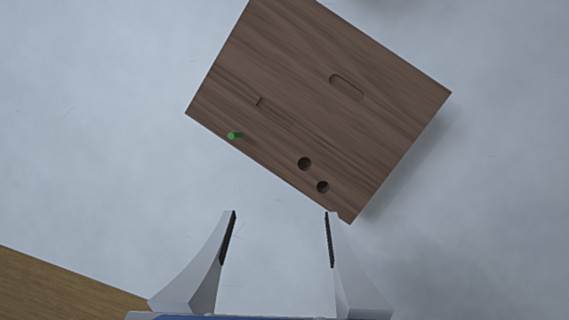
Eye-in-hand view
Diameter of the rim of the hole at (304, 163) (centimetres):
1.2
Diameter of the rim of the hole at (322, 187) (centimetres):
1.1
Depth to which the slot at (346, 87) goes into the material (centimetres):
0.4
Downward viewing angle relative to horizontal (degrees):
81
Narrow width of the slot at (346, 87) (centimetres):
0.9
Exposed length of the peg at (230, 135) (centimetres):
2.6
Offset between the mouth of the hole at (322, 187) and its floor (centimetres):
1.8
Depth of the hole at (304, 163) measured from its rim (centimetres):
1.5
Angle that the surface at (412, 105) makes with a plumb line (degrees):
90
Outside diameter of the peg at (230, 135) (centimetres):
0.5
